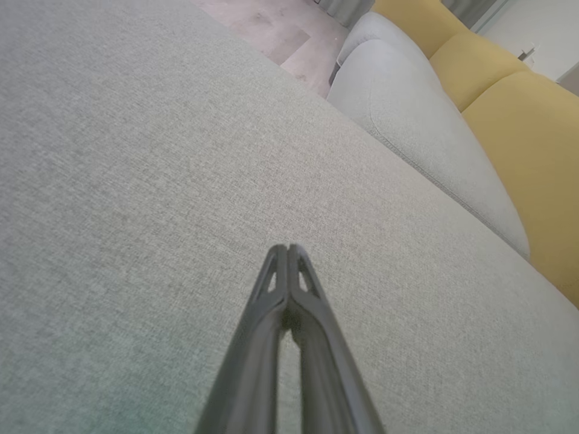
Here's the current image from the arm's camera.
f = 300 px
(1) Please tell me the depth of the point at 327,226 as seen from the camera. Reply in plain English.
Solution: The range from the camera to the point at 327,226 is 8.5 inches.
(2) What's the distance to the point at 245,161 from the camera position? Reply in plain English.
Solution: In this image, the depth of the point at 245,161 is roughly 8.3 inches.
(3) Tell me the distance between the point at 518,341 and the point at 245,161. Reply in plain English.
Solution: distance from the point at 518,341 to the point at 245,161 is roughly 11.8 inches
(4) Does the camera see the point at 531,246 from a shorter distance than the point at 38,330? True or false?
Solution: false
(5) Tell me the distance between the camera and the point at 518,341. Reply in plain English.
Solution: Along the camera's viewing axis, the point at 518,341 is 10.5 inches out.
